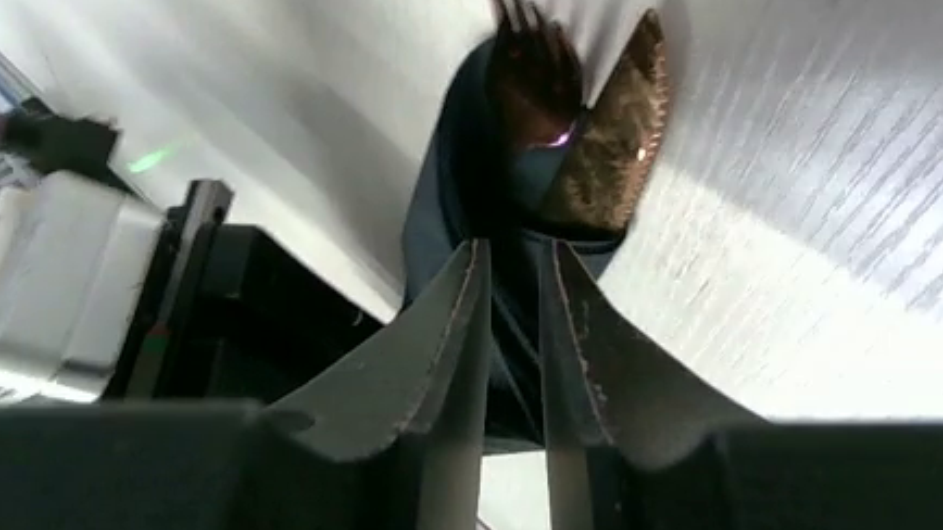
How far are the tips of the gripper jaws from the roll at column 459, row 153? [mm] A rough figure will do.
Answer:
43 mm
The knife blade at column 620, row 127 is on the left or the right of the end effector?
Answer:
Right
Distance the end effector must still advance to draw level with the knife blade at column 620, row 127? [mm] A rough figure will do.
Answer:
29 mm
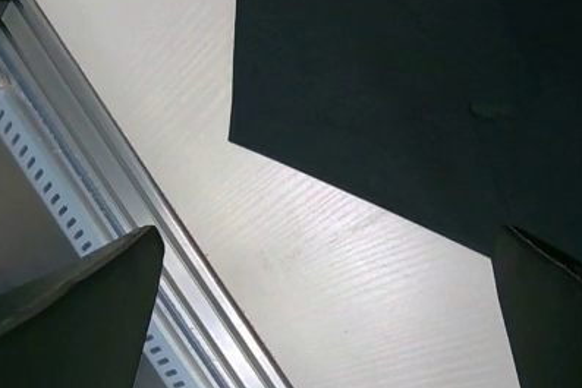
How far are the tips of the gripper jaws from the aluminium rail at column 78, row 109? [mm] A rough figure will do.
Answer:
304 mm
